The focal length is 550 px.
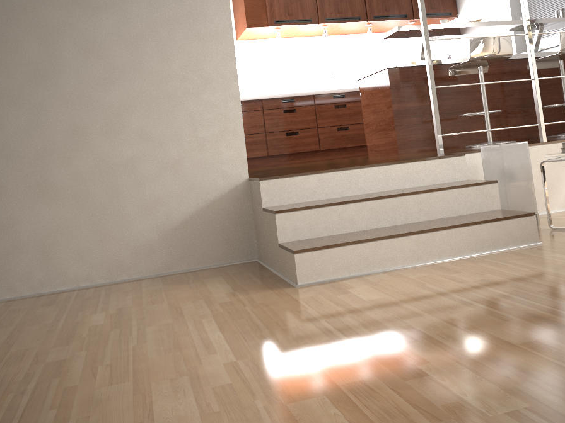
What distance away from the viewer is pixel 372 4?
20.8ft

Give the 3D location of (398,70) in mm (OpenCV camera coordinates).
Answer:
(998, -1206, 4641)

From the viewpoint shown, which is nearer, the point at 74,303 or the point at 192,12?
the point at 74,303

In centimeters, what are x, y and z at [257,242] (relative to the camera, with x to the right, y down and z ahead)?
(-14, 16, 305)

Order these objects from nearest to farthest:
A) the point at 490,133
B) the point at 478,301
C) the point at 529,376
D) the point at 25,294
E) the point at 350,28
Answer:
1. the point at 529,376
2. the point at 478,301
3. the point at 25,294
4. the point at 490,133
5. the point at 350,28

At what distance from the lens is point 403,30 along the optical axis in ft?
14.6

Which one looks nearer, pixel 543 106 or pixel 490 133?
pixel 490 133

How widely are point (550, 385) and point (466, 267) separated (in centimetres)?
116

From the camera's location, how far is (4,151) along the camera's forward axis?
272 centimetres

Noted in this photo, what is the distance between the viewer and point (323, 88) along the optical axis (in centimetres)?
666

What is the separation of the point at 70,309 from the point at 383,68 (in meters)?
3.29

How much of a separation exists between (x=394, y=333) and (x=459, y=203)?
135cm

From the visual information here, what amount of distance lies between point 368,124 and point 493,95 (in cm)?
114

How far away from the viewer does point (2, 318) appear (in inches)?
95.2

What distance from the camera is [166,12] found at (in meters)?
2.87

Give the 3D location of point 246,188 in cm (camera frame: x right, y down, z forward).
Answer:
(-20, -13, 306)

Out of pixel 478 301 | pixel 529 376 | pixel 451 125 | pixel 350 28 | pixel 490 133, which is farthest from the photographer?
pixel 350 28

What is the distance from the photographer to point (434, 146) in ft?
15.7

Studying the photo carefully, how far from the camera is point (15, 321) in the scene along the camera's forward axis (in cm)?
234

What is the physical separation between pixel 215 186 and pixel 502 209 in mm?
1508

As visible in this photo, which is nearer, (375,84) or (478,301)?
(478,301)

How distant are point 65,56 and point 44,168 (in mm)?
583

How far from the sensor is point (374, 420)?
3.90 feet
